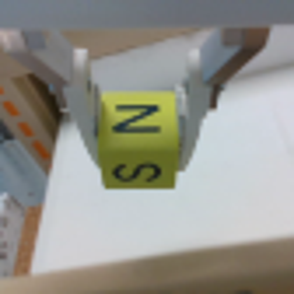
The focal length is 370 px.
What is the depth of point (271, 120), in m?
0.32
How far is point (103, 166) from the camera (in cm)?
18.1
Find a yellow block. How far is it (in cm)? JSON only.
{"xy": [138, 145], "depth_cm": 17.1}
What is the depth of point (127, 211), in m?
0.30
